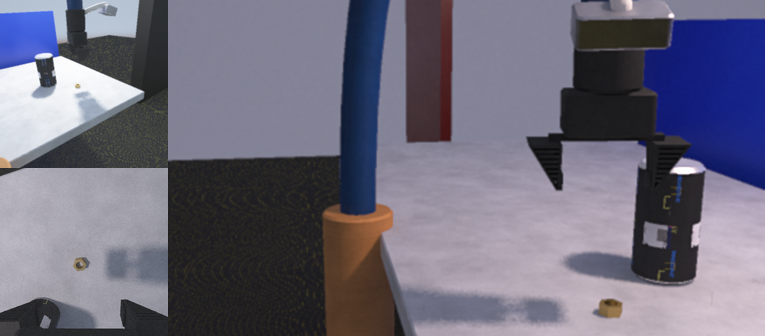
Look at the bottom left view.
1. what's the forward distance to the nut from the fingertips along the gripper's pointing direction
Approximately 11.3 centimeters
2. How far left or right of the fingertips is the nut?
1.2 centimeters left
